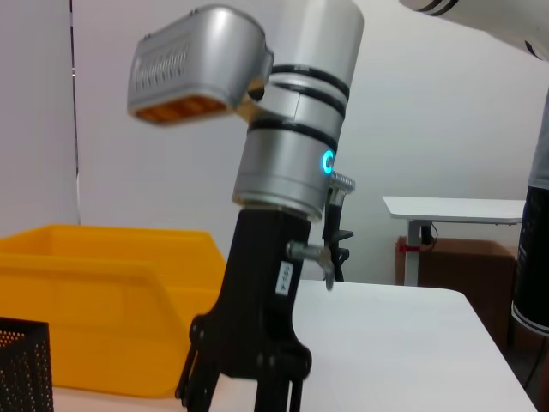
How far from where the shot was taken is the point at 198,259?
52.6cm

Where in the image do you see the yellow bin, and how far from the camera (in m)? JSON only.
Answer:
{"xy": [104, 300], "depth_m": 0.418}

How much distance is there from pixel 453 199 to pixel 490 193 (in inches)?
13.46

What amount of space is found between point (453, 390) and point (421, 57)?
7.642 feet

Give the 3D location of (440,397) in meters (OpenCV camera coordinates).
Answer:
(0.144, 0.159, 0.441)

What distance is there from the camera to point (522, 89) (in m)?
2.50

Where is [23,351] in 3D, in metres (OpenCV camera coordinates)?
(-0.131, 0.077, 0.283)

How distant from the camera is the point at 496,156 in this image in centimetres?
255.3

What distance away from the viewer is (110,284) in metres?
0.41

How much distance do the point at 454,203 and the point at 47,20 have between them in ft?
6.09

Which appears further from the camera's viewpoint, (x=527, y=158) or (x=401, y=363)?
(x=527, y=158)

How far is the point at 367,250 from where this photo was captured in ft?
8.91

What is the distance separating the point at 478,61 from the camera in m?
2.50

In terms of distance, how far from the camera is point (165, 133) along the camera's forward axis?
808mm

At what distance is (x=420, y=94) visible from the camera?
255.5 cm

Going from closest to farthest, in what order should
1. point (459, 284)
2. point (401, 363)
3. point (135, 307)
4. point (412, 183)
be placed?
1. point (135, 307)
2. point (401, 363)
3. point (459, 284)
4. point (412, 183)

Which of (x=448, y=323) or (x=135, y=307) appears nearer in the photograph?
(x=135, y=307)

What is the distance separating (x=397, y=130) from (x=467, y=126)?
32.9cm
